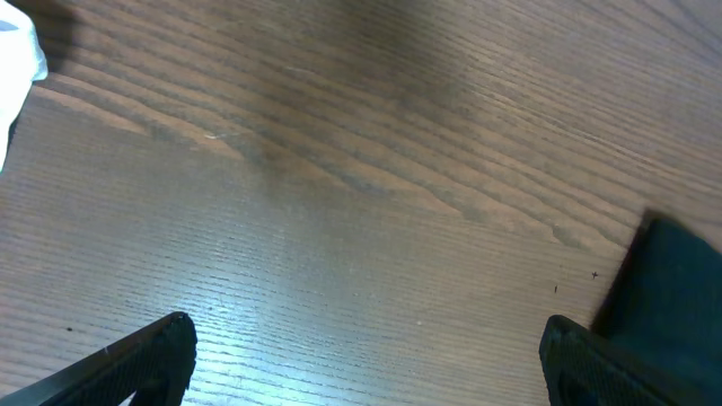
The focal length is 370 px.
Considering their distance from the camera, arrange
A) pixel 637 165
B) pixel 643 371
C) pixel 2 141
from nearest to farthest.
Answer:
pixel 643 371
pixel 2 141
pixel 637 165

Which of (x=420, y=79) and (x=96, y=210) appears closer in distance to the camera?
(x=96, y=210)

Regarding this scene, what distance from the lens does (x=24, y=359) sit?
0.709 ft

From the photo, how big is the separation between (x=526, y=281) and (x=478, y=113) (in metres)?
0.135

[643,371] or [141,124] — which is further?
[141,124]

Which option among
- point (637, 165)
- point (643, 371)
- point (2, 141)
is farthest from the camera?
point (637, 165)

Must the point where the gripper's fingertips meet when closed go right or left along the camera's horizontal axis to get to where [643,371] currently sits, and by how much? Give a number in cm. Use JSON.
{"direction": "right", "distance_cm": 5.1}

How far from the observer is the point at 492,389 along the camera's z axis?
0.280 meters

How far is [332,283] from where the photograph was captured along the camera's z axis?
9.98 inches

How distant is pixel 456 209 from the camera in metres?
0.272

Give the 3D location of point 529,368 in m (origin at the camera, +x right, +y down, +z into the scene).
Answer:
(0.131, 0.130, 0.287)

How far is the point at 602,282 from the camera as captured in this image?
0.300 m

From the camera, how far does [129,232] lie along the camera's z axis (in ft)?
0.745

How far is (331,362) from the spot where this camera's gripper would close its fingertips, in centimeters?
17.8

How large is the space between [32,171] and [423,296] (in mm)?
261

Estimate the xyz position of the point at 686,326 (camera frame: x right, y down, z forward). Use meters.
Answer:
(0.280, 0.107, 0.315)

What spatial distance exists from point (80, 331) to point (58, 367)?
0.079 feet

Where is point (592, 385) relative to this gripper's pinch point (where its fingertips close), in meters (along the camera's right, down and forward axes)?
(0.049, 0.004, -0.020)

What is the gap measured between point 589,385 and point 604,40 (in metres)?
0.319

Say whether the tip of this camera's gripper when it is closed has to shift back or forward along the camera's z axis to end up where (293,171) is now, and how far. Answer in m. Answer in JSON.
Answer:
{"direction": "forward", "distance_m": 0.152}

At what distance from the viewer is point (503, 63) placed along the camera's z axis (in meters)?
0.280

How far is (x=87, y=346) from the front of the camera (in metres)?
0.223

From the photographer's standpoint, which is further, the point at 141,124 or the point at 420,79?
the point at 420,79

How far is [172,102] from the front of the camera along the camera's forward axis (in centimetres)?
23.2

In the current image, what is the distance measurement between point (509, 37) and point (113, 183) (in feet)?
0.972

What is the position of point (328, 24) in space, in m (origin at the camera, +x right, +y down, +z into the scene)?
(-0.024, -0.124, 0.252)

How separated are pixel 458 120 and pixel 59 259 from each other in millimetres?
278
